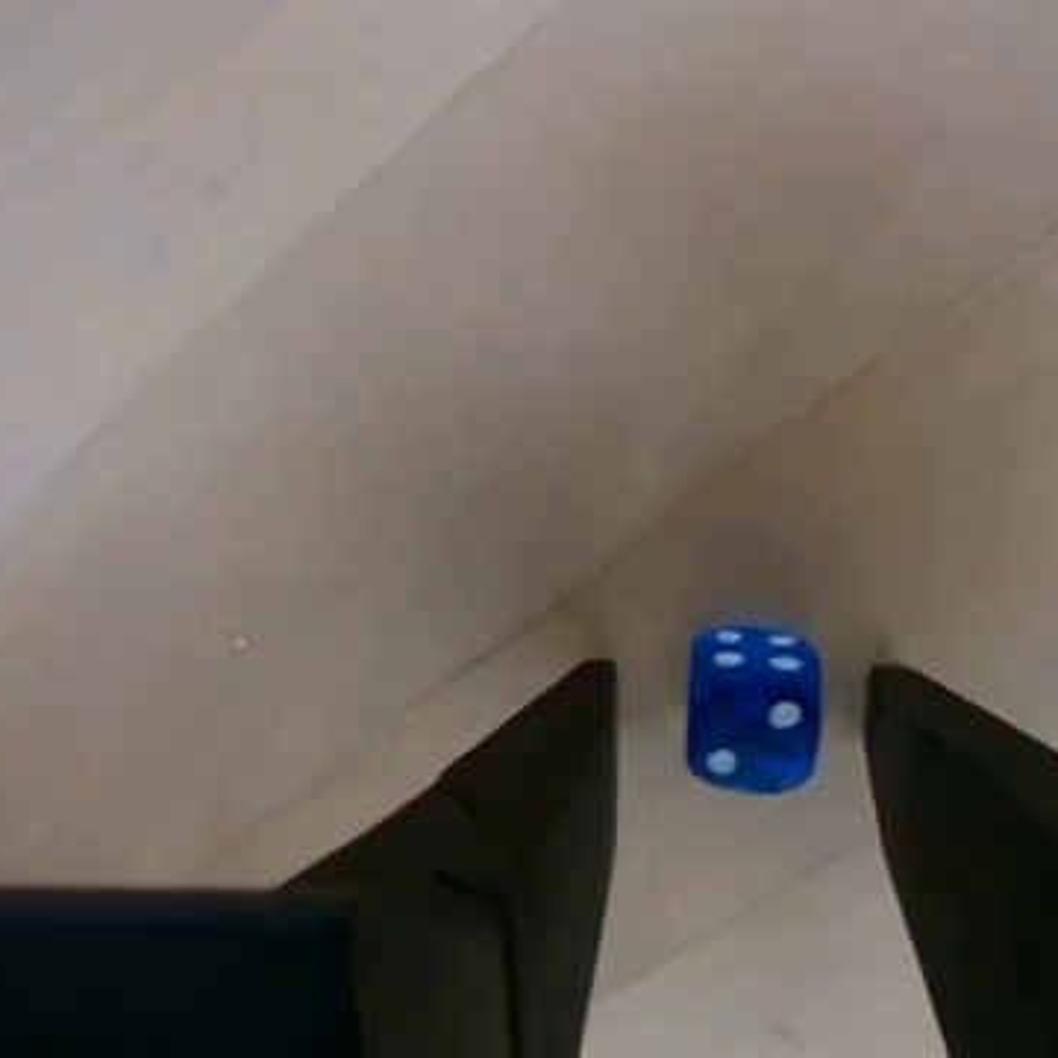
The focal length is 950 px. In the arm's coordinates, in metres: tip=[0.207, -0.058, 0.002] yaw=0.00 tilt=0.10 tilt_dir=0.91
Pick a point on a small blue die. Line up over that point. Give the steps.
Small blue die: pixel (750, 709)
Where the gripper would land: (737, 706)
Offset right in the image ≈ 0.001 m
Offset up in the image ≈ 0.003 m
Image right, in the arm's axes = (cos(yaw), sin(yaw)) = (cos(0.00), sin(0.00)) = (1.000, 0.000)
Image up, in the arm's axes = (-sin(yaw), cos(yaw)) = (0.000, 1.000)
Move = offset right × image right + offset up × image up = 0.001 × (1.000, 0.000) + 0.003 × (0.000, 1.000) = (0.001, 0.003) m
Target = tip + move = (0.207, -0.058) + (0.001, 0.003) = (0.208, -0.055) m
Distance to move = √(0.001² + 0.003²) = 0.003 m
Lined up before the move (within 0.02 m)? 0.003 < 0.02, so yes
